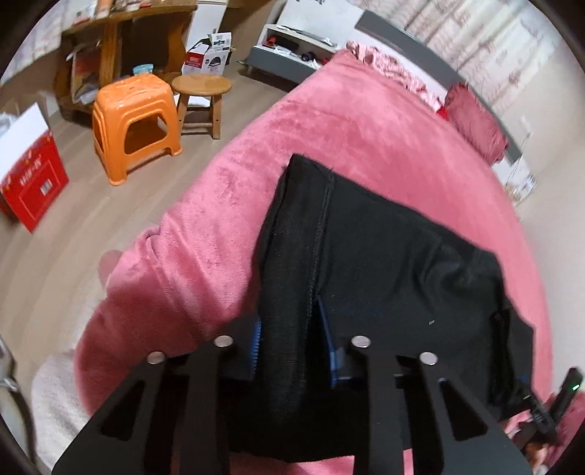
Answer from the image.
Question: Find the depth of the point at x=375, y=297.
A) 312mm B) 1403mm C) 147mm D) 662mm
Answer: C

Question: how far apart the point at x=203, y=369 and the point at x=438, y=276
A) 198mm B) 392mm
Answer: A

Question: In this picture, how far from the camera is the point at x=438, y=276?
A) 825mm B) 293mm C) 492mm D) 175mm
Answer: D

